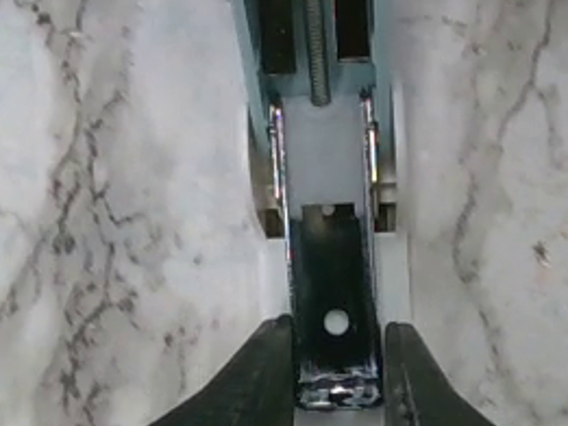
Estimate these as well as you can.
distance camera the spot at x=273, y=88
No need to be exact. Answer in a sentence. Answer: The spot at x=273, y=88 lies at roughly 0.14 metres from the camera.
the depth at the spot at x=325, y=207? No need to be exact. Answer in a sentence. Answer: Looking through the camera, the spot at x=325, y=207 is about 0.15 metres away.
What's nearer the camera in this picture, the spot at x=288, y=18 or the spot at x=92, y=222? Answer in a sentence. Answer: Of the spot at x=92, y=222 and the spot at x=288, y=18, the one nearer the lens is the spot at x=288, y=18.
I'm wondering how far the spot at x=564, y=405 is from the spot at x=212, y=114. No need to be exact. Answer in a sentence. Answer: The distance separating the spot at x=212, y=114 and the spot at x=564, y=405 is roughly 0.09 metres.
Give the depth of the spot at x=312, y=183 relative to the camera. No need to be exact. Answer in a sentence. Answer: Seen from the camera, the spot at x=312, y=183 lies at a depth of 0.15 metres.
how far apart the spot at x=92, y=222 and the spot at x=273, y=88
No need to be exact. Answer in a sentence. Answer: The spot at x=92, y=222 and the spot at x=273, y=88 are 0.05 metres apart.
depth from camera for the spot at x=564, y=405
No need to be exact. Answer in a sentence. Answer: The picture puts the spot at x=564, y=405 at a depth of 0.15 metres.
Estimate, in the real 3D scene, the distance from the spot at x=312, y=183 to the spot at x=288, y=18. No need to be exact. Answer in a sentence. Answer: Taking depth into account, the spot at x=312, y=183 and the spot at x=288, y=18 are 0.03 metres apart.
